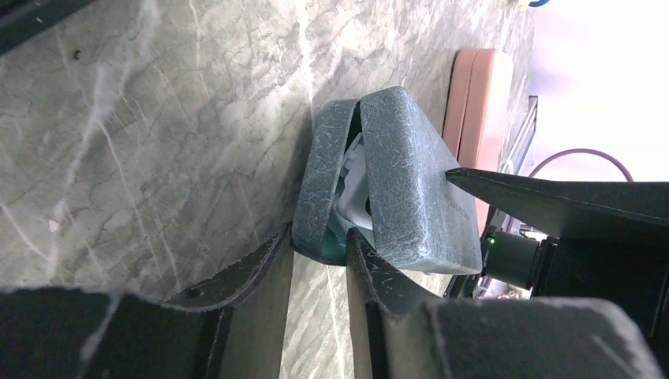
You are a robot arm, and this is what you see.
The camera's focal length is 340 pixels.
Operator: Range to the case located at [410, 181] in meters? A rough figure will do.
Robot: 0.11
Operator: For this image, determine the depth of the sunglasses located at [353, 185]. Use meters. A rough figure will do.
Robot: 0.13
Operator: Estimate depth: the surface at [107, 36]. Use meters. A rough figure will do.
Robot: 0.08
Operator: Given the surface at [386, 17] and the surface at [360, 171], return the one farther from the camera.
Robot: surface at [386, 17]
